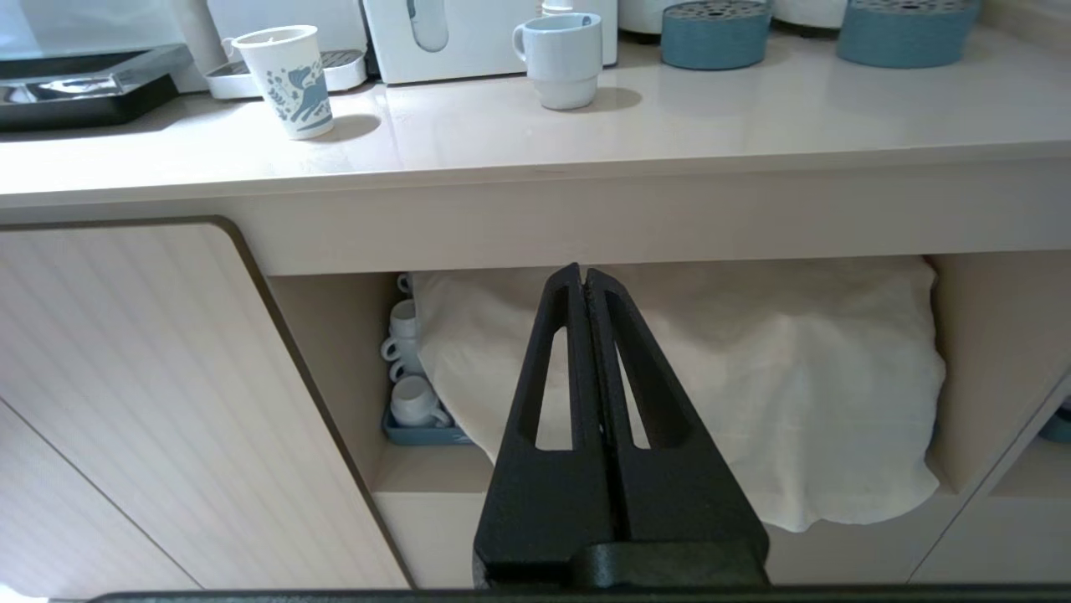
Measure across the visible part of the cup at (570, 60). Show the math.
Real size ≈ 7.2 cm
Endpoints: (525, 62), (601, 60)
Size in the image = √((601 − 525)² + (62 − 60)²) = 76 px
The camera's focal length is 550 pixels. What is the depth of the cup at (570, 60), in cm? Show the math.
Depth = focal length × real size ÷ size in the image = 550 × 7.2 ÷ 76 = 52.1 cm
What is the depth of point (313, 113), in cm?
52.0
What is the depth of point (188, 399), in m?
0.649
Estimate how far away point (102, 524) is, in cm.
86.7
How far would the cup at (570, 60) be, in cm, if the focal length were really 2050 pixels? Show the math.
Depth = focal length × real size ÷ size in the image = 2050 × 7.2 ÷ 76 = 194.2 cm
